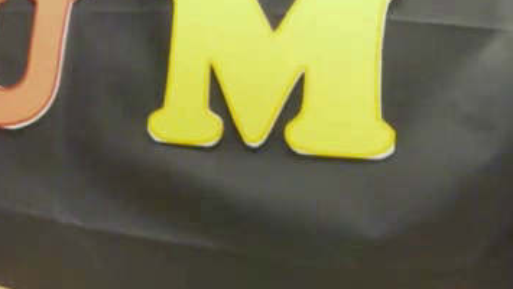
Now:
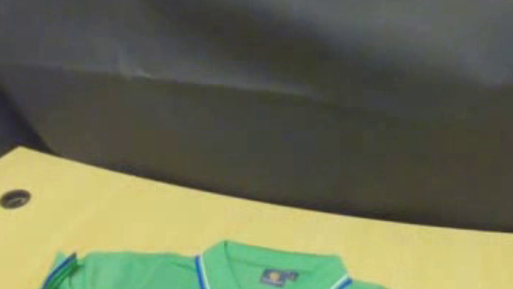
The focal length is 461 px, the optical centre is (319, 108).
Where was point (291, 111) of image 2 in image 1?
[205, 260]
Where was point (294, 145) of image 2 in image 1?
[208, 288]
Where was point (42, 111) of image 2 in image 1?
out of view
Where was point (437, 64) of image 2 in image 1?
[327, 221]
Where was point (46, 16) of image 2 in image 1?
out of view
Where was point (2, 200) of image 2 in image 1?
out of view
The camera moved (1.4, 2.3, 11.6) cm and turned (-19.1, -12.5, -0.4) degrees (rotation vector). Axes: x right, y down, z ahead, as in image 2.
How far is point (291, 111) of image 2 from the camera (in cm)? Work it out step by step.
Match in image 1: (205, 260)
Lens distortion: too large to triangulate
Depth: about 58.8 cm
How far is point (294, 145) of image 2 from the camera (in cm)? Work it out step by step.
Match in image 1: (208, 288)
Lens distortion: too large to triangulate
Depth: about 60.8 cm
